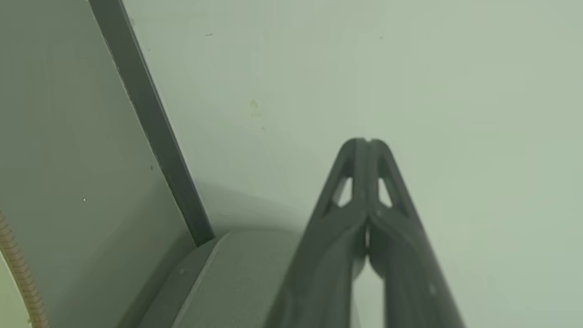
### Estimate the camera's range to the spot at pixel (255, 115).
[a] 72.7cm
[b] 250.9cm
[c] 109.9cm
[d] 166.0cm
[a] 72.7cm

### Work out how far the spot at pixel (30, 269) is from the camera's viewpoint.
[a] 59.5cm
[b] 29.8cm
[a] 59.5cm

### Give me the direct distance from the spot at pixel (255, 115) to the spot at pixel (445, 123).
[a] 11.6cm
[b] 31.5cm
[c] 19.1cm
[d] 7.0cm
[b] 31.5cm

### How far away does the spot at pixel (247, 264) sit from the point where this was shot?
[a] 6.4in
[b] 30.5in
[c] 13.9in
[b] 30.5in

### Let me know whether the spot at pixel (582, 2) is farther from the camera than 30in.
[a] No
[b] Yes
[a] No

